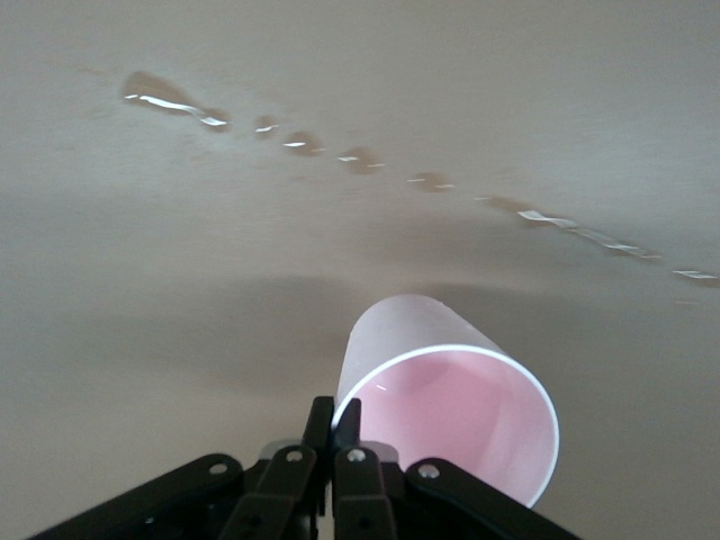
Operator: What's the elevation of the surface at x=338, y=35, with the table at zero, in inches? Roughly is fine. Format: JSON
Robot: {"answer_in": 0}
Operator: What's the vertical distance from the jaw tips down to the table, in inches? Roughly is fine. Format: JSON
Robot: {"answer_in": 5}
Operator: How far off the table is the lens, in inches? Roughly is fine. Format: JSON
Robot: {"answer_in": 11}
